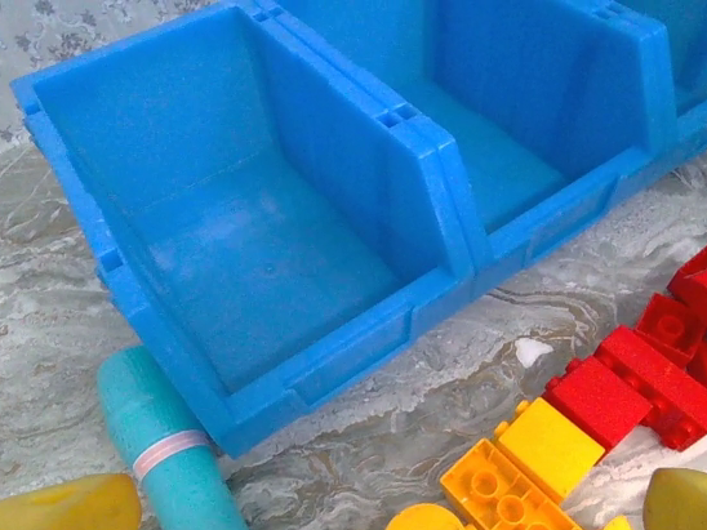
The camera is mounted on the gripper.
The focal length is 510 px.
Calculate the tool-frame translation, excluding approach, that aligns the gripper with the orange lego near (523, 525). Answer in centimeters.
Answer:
It's 6.2 centimeters to the right and 11.6 centimeters down.
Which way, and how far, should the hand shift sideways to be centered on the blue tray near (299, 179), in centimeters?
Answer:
Probably 6.7 centimeters to the left.
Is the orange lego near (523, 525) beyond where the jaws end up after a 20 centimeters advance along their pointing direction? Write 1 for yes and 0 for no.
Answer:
0
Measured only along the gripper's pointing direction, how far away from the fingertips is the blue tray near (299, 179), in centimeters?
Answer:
Looks like 32.1 centimeters.
